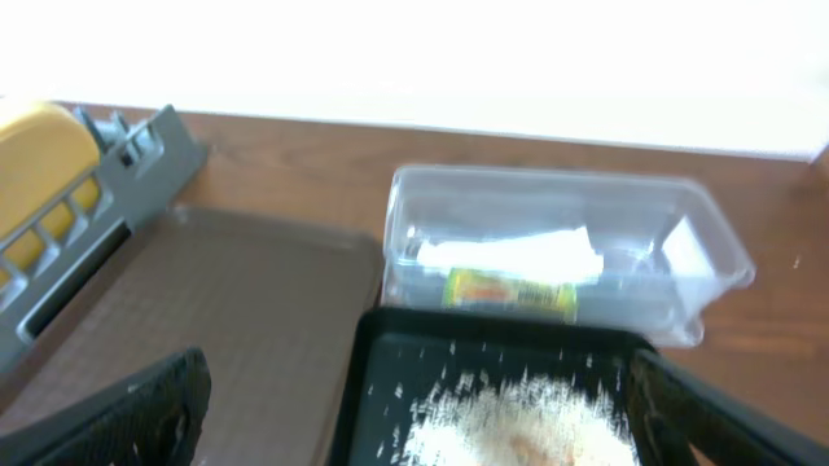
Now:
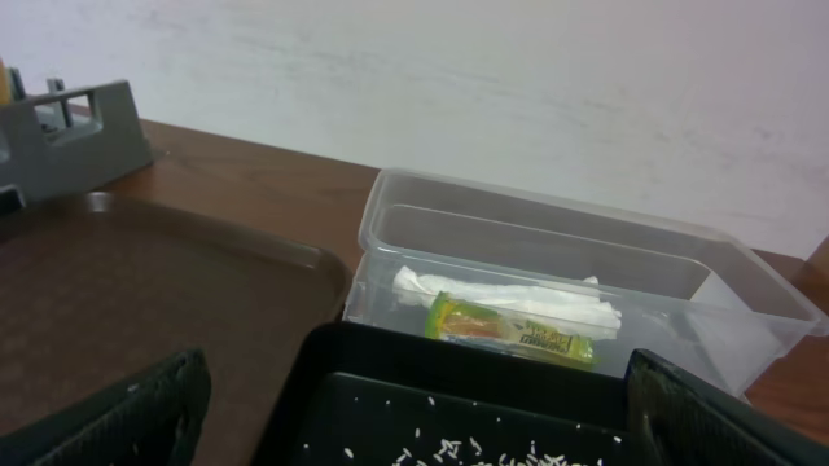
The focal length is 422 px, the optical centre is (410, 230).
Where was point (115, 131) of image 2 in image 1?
[174, 149]
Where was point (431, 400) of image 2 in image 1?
[453, 346]
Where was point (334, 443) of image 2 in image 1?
[389, 385]
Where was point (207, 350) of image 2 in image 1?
[293, 329]
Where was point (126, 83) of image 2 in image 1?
[172, 107]
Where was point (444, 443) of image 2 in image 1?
[463, 376]
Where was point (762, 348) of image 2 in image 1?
[703, 291]
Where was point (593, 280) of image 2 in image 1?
[583, 228]
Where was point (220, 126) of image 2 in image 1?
[250, 108]
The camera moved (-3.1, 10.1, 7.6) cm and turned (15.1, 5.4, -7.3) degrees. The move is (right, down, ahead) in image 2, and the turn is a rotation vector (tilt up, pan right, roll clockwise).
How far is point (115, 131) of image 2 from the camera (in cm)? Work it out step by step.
Match in image 1: (174, 149)
Lens distortion: small
Corrected for the turn = (174, 149) rotated by (-15.1, -5.4, 7.3) degrees = (131, 227)
Shift in y = 227 - 131 = 96 px
Pixels from centre = 227 - 230 = -3 px
Depth = (focal length × move down - pixels from centre × move ahead) / shift = (422 × 10.1 - (-3) × 7.6) / 96 = (4262.2 - (-22.8)) / 96 = 4285 / 96 = 44.6 cm
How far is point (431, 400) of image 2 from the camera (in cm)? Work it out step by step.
Match in image 1: (453, 346)
Lens distortion: small
Corrected for the turn = (453, 346) rotated by (-15.1, -5.4, 7.3) degrees = (391, 480)
Shift in y = 480 - 400 = 80 px
Pixels from centre = 480 - 230 = 250 px
Depth = (focal length × move down - pixels from centre × move ahead) / shift = (422 × 10.1 - 250 × 7.6) / 80 = (4262.2 - 1900) / 80 = 2362.2 / 80 = 29.5 cm
